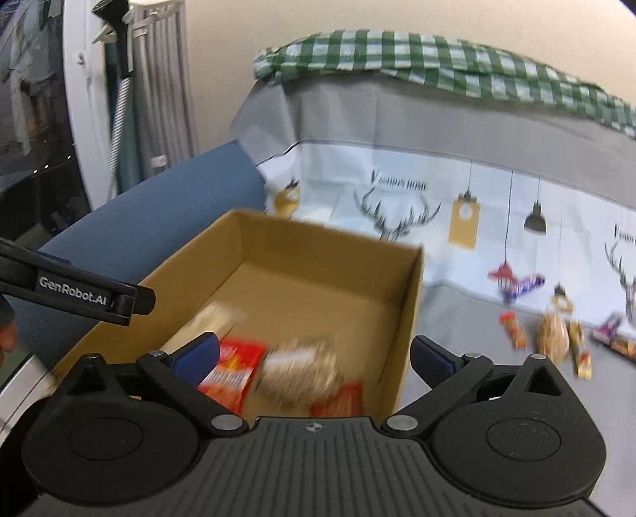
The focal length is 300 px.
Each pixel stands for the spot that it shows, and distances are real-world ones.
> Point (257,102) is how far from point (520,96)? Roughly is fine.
approx 0.59 meters
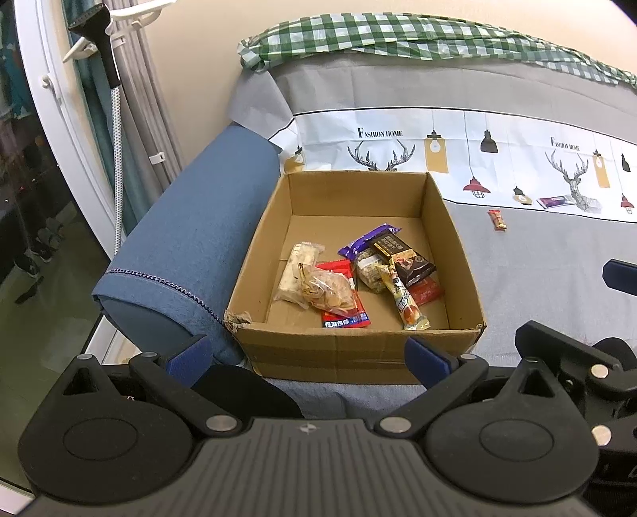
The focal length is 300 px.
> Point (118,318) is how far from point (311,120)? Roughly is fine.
approx 0.65 meters
